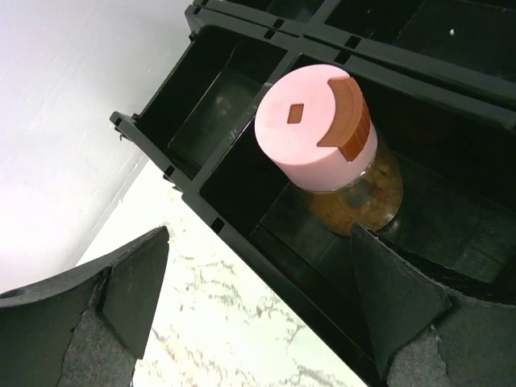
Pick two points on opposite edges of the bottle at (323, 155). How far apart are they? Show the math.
True size: about 4.3 cm
Opposite edges: (286, 175), (375, 130)
Size in the image = sqrt((375 - 286)^2 + (175 - 130)^2) = 100 px
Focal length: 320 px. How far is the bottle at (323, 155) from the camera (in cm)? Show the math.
Depth = focal length * true size / size in the image = 320 * 4.3 / 100 = 13.8 cm
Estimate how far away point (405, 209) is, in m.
0.20
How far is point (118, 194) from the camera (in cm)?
35.2
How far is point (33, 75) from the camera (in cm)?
25.3
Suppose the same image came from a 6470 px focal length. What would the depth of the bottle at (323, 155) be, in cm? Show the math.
Depth = focal length * true size / size in the image = 6470 * 4.3 / 100 = 278.2 cm
